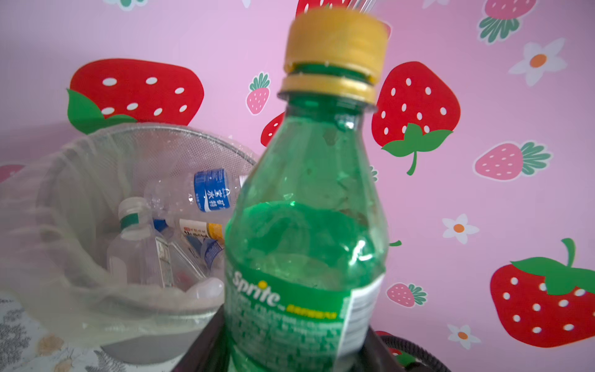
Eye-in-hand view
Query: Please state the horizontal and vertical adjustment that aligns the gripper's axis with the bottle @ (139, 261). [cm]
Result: 18.2 centimetres left and 9.6 centimetres down
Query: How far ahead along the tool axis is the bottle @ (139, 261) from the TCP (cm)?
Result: approx. 13.8 centimetres
